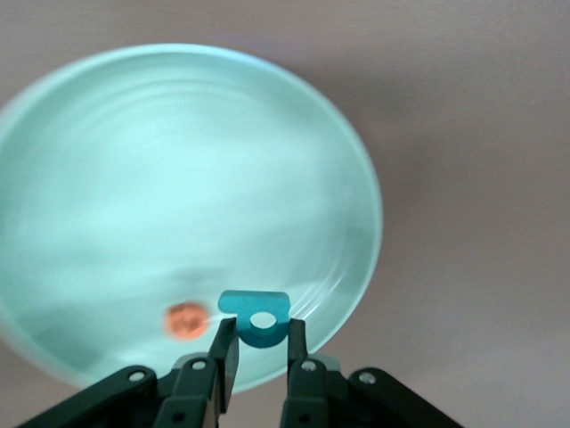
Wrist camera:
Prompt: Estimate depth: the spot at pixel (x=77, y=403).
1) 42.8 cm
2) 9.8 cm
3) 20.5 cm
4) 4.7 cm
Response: 2) 9.8 cm

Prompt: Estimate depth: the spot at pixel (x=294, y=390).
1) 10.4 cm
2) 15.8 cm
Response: 1) 10.4 cm

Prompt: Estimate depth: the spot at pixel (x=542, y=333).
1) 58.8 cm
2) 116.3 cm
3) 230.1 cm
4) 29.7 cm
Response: 4) 29.7 cm

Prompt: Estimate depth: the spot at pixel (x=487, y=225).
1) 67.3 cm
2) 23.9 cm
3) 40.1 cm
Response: 2) 23.9 cm

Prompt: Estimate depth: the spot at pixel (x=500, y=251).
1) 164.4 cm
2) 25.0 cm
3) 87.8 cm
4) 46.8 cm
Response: 2) 25.0 cm

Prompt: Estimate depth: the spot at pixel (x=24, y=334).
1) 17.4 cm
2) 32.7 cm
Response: 1) 17.4 cm

